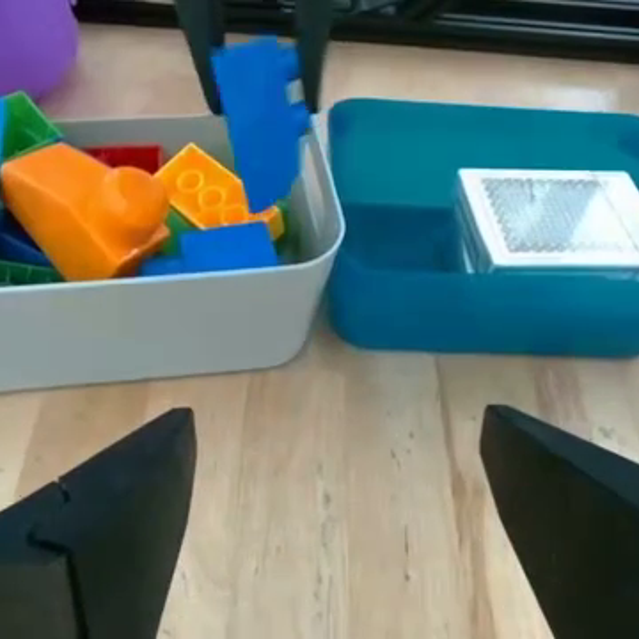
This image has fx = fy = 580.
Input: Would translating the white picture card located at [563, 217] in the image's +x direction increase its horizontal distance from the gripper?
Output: Yes
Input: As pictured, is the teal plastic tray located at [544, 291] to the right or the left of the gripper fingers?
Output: Right
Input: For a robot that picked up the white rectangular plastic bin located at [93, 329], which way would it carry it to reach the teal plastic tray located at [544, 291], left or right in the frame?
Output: Right
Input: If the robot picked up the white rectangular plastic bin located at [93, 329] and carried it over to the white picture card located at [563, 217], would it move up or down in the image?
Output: Up
